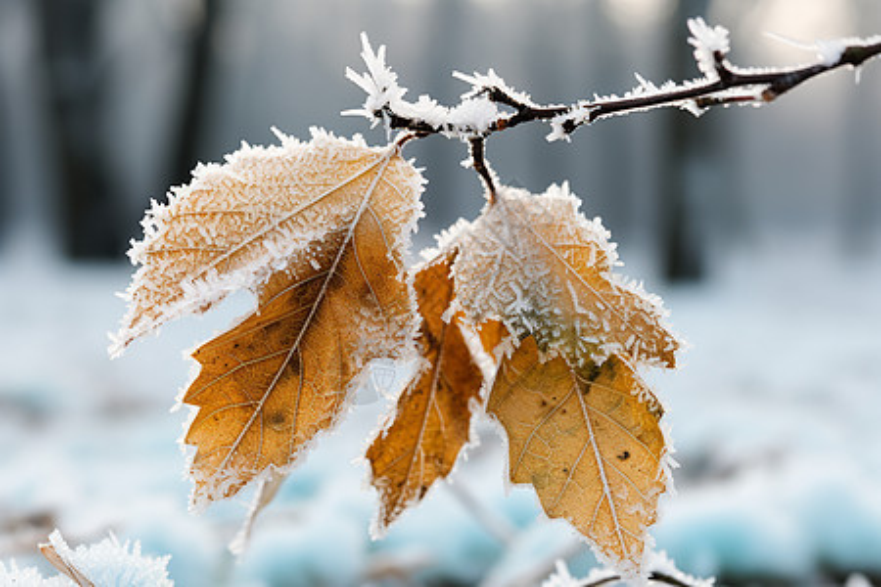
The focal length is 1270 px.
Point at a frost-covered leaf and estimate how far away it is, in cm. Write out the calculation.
Position in the image: (300, 300)
Opposite edges: (202, 503), (339, 139)
Size in the image = sqrt((339 - 202)^2 + (503 - 139)^2) = 389 px
Physical size: about 6.5 cm
Depth = focal length * physical size / size in the image = 1270 * 6.5 / 389 = 21.2 cm
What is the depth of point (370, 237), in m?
0.214
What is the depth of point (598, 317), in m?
0.211
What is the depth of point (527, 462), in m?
0.217
